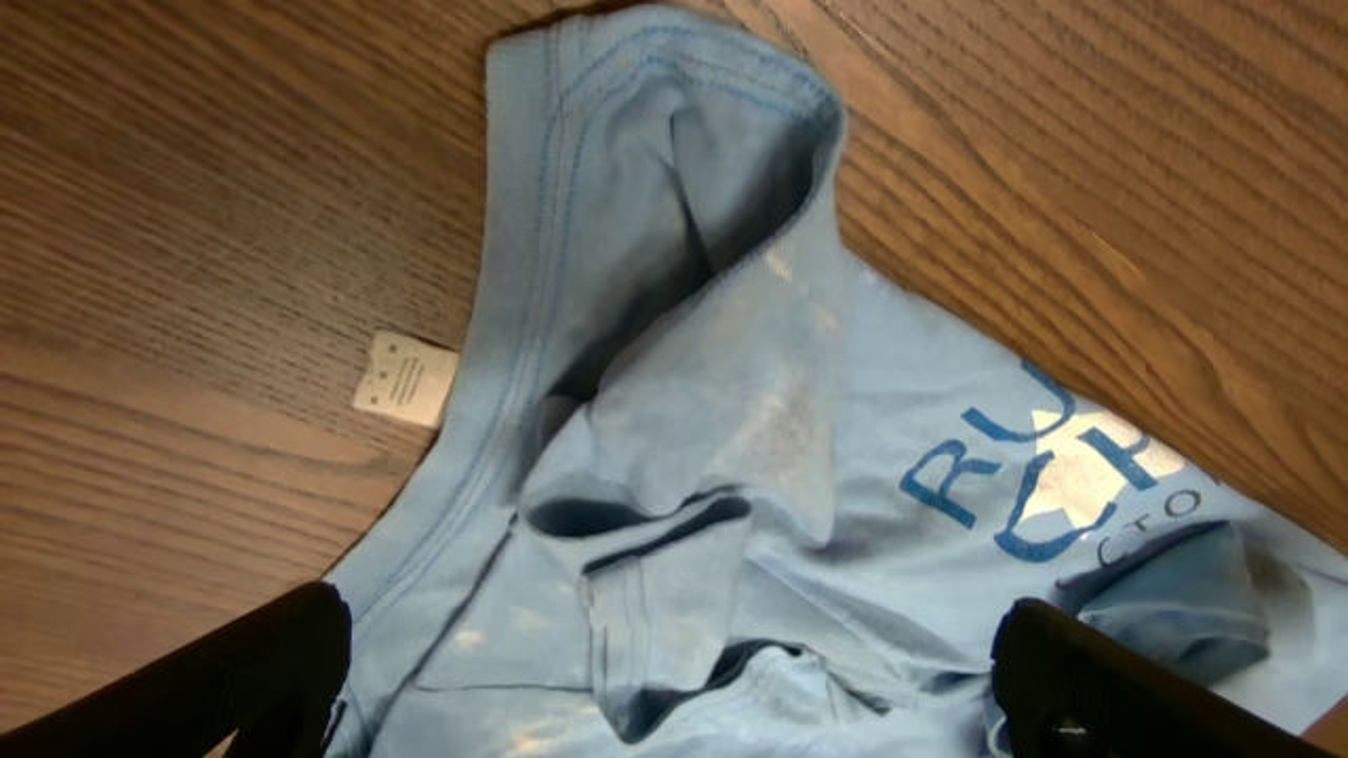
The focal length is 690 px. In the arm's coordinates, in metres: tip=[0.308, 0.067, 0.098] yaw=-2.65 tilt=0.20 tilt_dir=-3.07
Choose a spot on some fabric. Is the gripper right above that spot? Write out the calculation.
Fabric: pixel (746, 495)
Going straight down, the gripper lands at: (603, 307)
Error right in the picture: about 0.039 m
Error up in the picture: about -0.059 m
Picture right, in the arm's axes = (cos(yaw), sin(yaw)) = (cos(-2.65), sin(-2.65)) = (-0.882, -0.472)
Picture up, in the arm's axes = (-sin(yaw), cos(yaw)) = (0.472, -0.882)
Move = error right * picture right + error up * picture up = 0.039 * (-0.882, -0.472) + (-0.059) * (0.472, -0.882) = (-0.062, 0.034) m
New position = tip + move = (0.308, 0.067) + (-0.062, 0.034) = (0.246, 0.101) m
Length of the move = sqrt((-0.062)^2 + 0.034^2) = 0.071 m
Lined up (within 0.02 m)? 0.071 >= 0.02, so no
